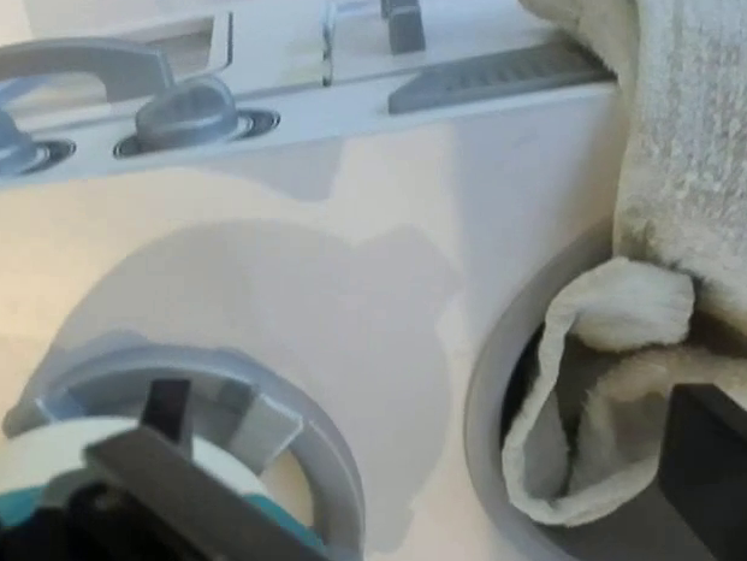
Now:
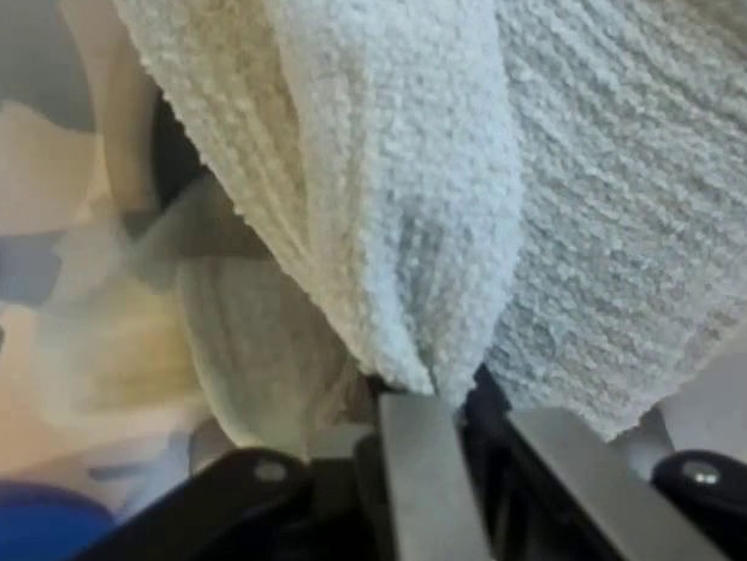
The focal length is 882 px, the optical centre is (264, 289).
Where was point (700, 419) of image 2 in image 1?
out of view
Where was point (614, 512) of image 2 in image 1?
on the gripper
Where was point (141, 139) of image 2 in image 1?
[490, 418]
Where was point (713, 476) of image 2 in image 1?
on the gripper
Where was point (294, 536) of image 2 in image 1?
on the gripper
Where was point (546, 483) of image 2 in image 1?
on the gripper
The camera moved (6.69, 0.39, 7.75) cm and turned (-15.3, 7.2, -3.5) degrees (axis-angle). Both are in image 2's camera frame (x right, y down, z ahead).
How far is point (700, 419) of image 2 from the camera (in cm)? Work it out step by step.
Match in image 1: out of view, so can't triangulate
Estimated depth: about 28.5 cm
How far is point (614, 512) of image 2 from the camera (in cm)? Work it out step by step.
Match in image 1: it moves with the camera, so can't triangulate
Estimated depth: about 10.4 cm
